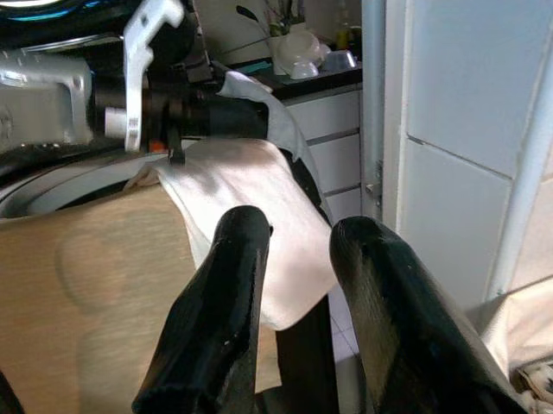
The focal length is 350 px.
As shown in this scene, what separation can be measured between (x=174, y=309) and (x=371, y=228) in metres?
0.050

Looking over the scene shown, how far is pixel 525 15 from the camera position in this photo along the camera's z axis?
0.207 meters

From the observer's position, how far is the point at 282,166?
15.31 inches

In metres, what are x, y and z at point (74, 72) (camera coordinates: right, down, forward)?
(-0.141, -0.091, 0.244)

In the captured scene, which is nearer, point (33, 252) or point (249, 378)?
point (249, 378)

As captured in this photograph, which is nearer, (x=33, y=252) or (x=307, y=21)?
(x=33, y=252)

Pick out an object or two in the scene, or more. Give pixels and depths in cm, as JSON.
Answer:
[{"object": "cloth", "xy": [296, 245], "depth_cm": 37.6}]

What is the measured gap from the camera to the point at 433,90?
28.7cm

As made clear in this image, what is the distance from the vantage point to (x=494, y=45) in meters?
0.228

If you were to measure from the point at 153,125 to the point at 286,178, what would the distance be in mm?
156

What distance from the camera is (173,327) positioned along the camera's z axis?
0.062 m

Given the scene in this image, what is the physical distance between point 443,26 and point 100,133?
273 millimetres

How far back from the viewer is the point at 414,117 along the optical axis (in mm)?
316

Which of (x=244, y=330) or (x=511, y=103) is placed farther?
(x=511, y=103)

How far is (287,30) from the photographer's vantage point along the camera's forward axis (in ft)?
3.622

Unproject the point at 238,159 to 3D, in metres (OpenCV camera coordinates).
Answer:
(-0.039, -0.045, 0.373)

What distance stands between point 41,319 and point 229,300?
0.396 meters

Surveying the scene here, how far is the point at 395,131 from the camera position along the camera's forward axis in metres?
0.338
